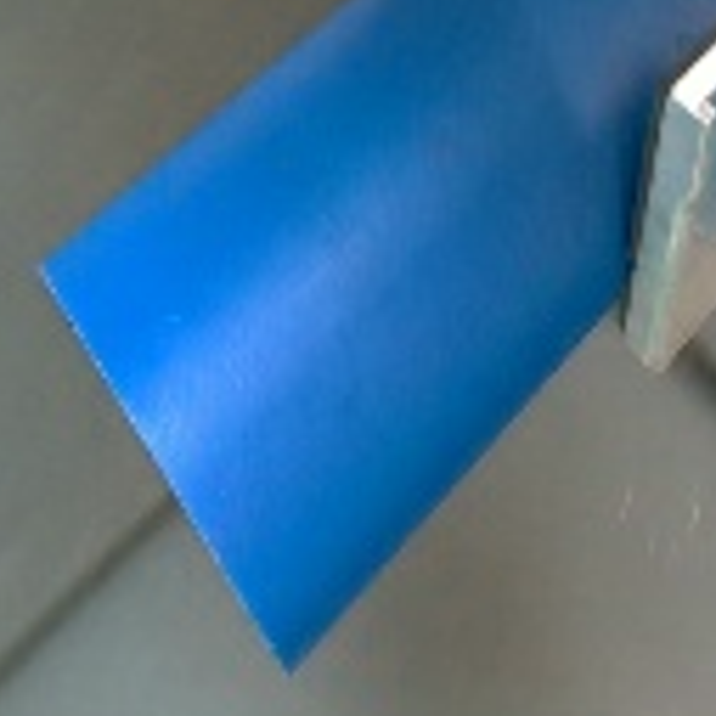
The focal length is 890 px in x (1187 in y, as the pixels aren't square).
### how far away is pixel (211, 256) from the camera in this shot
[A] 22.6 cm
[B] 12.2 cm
[B]

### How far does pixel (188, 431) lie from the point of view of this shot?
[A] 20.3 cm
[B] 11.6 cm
[B]

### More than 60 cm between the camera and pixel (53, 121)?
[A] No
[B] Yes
[A]

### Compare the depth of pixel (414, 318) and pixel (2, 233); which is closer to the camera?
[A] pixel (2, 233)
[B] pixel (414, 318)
[B]

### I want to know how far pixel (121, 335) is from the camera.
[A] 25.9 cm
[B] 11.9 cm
[B]

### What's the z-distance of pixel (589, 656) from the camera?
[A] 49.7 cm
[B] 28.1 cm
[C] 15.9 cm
[B]

